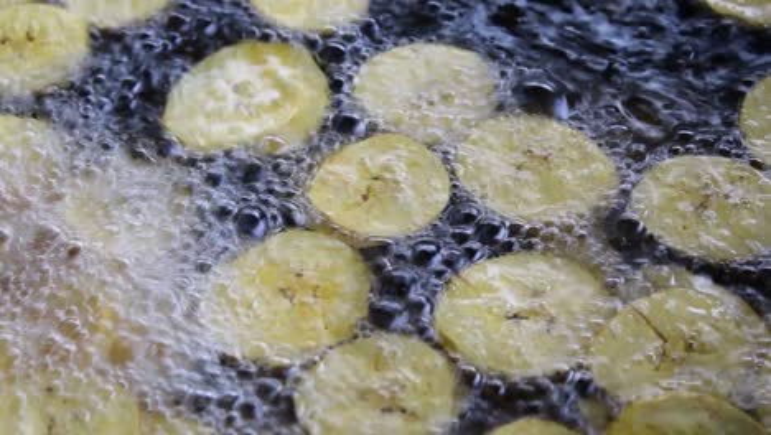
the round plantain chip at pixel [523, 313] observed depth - 0.345 metres.
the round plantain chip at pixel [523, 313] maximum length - 0.037 metres.
